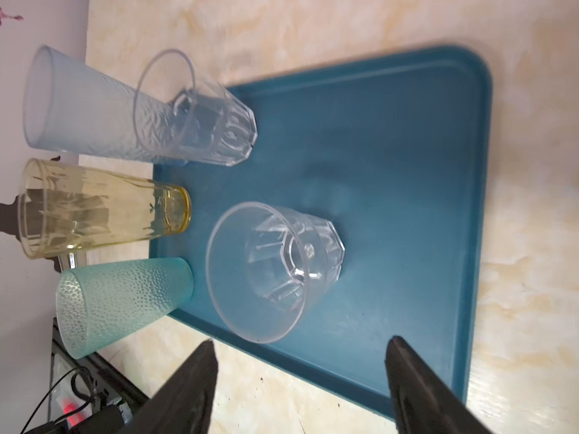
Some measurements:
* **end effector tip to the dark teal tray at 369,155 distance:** 0.16 meters.
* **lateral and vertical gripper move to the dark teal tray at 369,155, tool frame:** 0.06 meters right, then 0.03 meters up.
